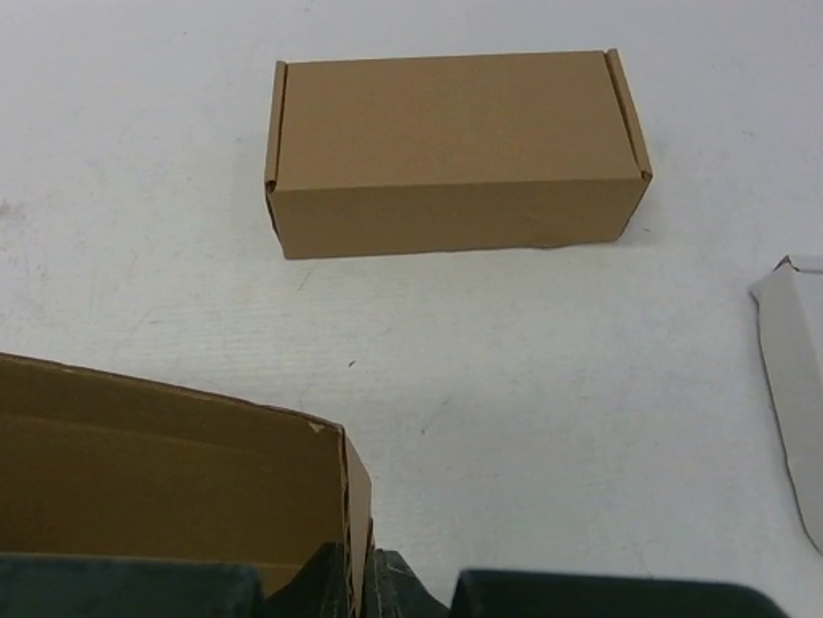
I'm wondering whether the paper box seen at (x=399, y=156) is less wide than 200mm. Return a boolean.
true
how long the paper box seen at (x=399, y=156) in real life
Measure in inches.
Looks like 7.0in.
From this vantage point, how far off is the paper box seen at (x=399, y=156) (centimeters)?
Around 30.0cm.
